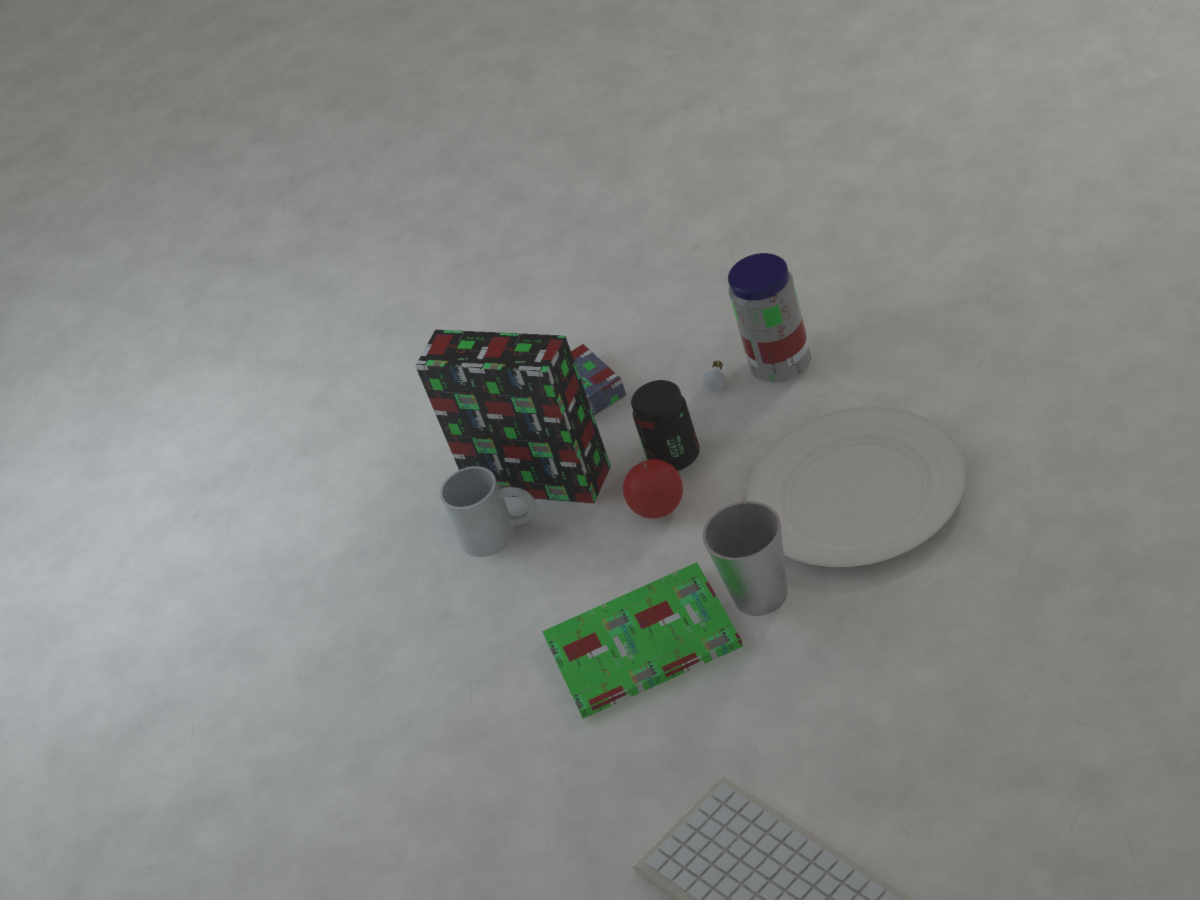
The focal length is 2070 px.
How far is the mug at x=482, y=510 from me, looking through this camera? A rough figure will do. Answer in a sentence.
The mug at x=482, y=510 has a depth from the camera of 2.3 m.
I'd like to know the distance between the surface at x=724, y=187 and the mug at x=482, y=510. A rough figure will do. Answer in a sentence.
The straight-line distance between the surface at x=724, y=187 and the mug at x=482, y=510 is 0.7 m.
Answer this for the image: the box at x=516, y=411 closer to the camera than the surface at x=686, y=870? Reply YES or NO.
NO.
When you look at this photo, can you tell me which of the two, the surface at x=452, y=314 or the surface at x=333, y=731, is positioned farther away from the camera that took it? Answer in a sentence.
From the camera's viewpoint, the farther of the surface at x=452, y=314 and the surface at x=333, y=731 is the surface at x=452, y=314.
